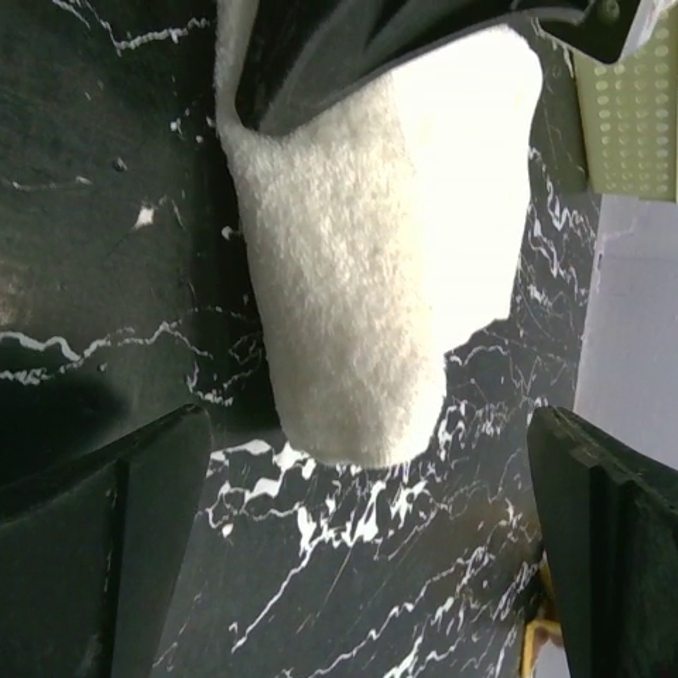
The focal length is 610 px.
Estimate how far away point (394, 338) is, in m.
0.17
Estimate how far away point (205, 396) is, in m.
0.18
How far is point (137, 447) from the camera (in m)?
0.11
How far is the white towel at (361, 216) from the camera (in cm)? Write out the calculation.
Actual span ≈ 10.9 cm
Endpoints: (335, 462), (376, 80)
Span in the image = sqrt((376 - 335)^2 + (462 - 80)^2) = 384 px
Depth = focal length * actual span / span in the image = 610 * 10.9 / 384 = 17.3 cm
